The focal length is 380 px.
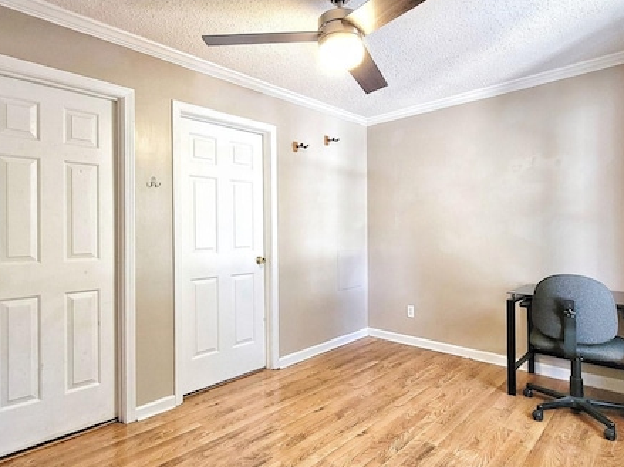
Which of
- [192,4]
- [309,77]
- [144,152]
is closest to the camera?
[192,4]

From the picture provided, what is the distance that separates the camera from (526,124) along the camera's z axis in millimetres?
3251

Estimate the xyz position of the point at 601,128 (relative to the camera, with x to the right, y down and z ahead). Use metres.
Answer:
(2.21, -0.81, 2.89)

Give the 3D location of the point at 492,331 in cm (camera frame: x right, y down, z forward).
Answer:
(164, 89, 348)

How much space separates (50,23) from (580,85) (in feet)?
12.2

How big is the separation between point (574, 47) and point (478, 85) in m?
0.80

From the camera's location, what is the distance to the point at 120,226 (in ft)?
8.04

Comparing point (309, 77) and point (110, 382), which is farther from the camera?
point (309, 77)

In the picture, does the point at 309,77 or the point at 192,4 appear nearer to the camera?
the point at 192,4

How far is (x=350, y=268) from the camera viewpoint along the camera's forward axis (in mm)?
4182

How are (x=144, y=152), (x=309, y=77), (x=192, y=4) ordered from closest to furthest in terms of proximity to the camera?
1. (x=192, y=4)
2. (x=144, y=152)
3. (x=309, y=77)

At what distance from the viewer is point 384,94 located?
3501 millimetres

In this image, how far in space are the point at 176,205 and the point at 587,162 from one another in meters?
3.15

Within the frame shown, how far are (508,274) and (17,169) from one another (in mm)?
3692

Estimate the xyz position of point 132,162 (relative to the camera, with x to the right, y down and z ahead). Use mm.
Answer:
(-1179, -470, 2459)

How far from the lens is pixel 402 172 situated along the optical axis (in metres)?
4.06

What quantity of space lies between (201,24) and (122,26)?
494 mm

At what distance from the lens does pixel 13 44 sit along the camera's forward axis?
6.54 feet

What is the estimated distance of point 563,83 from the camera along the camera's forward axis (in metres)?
3.04

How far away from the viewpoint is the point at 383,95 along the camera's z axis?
11.6ft

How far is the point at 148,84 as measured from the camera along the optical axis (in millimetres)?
2539

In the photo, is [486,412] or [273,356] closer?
[486,412]

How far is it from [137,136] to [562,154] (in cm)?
325
